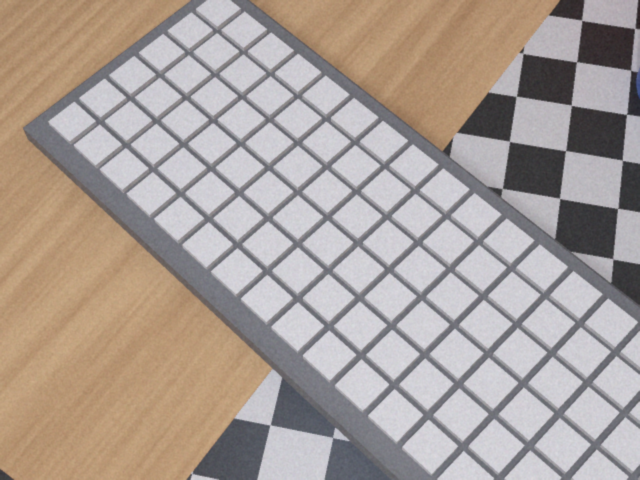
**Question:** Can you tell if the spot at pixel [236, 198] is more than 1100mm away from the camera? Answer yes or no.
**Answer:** No.

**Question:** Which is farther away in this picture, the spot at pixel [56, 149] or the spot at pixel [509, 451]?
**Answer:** The spot at pixel [56, 149].

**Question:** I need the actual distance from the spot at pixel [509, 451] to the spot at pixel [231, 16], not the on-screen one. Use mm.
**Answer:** Approx. 256mm.

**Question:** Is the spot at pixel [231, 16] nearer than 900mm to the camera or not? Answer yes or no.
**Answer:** Yes.

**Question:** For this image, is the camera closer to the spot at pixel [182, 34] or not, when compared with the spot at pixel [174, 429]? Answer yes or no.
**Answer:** No.

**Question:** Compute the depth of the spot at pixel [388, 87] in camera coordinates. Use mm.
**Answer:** Approx. 550mm.

